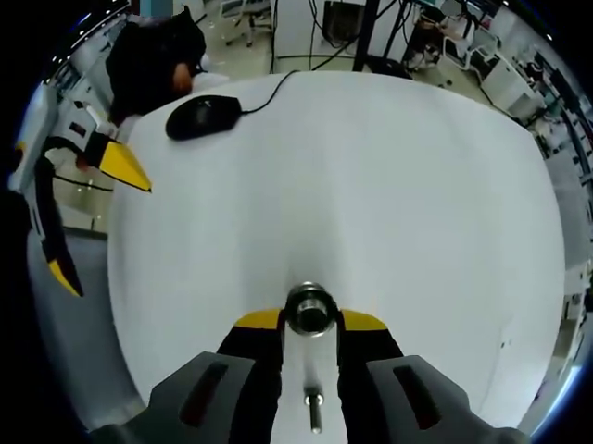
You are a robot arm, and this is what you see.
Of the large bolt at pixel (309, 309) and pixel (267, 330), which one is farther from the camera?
the large bolt at pixel (309, 309)
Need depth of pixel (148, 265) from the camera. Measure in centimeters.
approx. 17.6 centimetres
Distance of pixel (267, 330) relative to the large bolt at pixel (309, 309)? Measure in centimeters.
approx. 4.1 centimetres
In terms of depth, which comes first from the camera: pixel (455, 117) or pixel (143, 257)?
pixel (143, 257)
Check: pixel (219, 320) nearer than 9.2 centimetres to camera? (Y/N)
N
